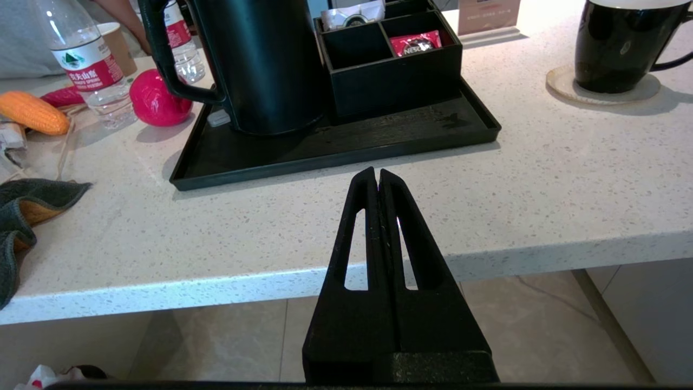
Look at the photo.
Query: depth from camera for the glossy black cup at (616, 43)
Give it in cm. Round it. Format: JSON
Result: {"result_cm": 37}
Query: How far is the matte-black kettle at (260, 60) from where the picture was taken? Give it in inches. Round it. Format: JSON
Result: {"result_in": 15}
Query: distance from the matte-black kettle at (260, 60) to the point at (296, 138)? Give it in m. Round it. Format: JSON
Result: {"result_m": 0.10}
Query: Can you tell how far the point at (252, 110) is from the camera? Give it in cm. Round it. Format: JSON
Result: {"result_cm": 42}
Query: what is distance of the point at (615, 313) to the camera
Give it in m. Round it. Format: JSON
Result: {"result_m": 0.93}
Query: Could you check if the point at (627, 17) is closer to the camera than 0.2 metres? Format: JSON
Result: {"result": false}
